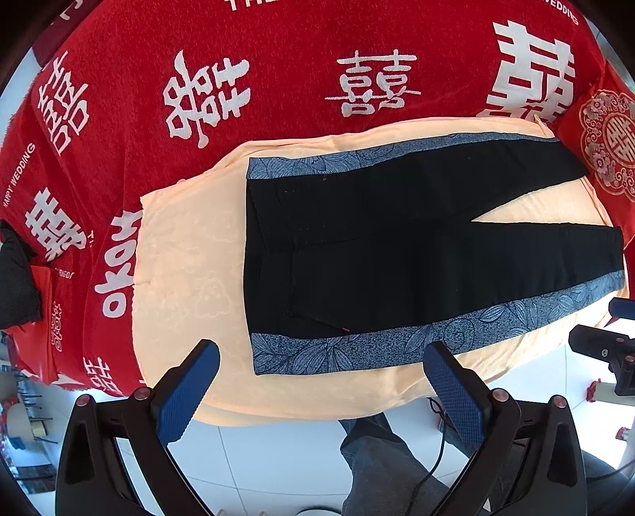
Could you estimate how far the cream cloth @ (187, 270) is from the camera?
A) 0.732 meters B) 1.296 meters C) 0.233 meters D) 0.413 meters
D) 0.413 meters

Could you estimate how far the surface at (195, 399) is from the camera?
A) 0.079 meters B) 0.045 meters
A) 0.079 meters

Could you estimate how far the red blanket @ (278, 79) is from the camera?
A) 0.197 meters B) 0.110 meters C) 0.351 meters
C) 0.351 meters

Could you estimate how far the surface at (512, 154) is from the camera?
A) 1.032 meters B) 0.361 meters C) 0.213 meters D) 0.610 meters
B) 0.361 meters

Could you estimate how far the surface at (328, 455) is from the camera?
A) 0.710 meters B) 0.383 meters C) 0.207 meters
A) 0.710 meters

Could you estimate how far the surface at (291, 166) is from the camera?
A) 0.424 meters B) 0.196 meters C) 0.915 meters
A) 0.424 meters

